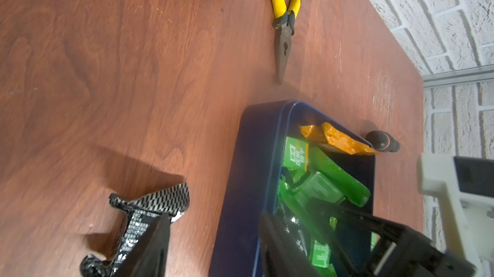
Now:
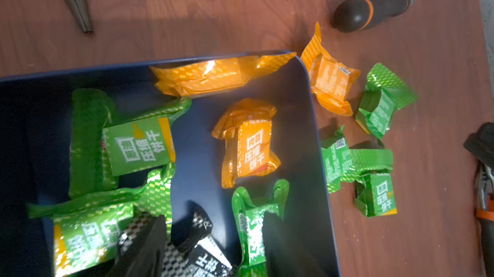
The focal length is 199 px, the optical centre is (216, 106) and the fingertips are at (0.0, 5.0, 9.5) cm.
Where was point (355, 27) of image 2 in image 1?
[378, 147]
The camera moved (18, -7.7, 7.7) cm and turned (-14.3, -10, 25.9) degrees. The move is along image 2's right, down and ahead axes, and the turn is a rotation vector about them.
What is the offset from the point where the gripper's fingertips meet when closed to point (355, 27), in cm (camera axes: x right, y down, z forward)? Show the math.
Match in image 1: (378, 147)
Lens distortion: small
With the camera's turn undone = (378, 147) rotated by (14.3, 10, -25.9) degrees = (442, 1)
Disparity in x = 442 − 355 = 87 px
Pixels from centre = 442 − 216 = 226 px
Depth = (focal length × move right − pixels from centre × move ahead) ÷ disparity = (199 × 18 − 226 × 7.7) ÷ 87 = (3582 − 1740.2) ÷ 87 = 1841.8 ÷ 87 = 21.2 cm
Right of the camera ≈ 14.8 cm
Down from the camera ≈ -8.0 cm
From the fingertips = (right, down, depth) − fingertips = (14.8, -8.0, 21.2) − (0.0, 5.0, 9.5) = (14.8, -13.0, 11.7) cm
Between the fingers? no
